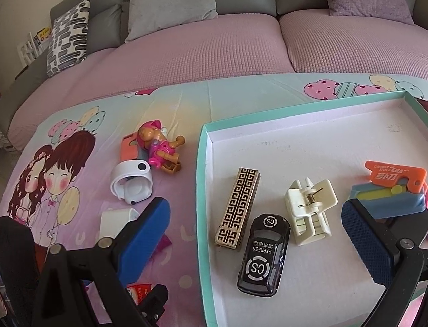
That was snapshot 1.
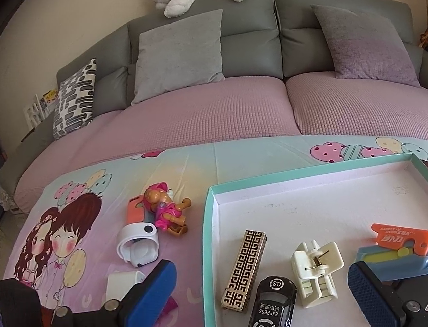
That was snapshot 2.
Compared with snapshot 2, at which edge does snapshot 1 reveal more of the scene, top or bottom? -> bottom
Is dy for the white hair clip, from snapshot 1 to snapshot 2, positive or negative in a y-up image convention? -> negative
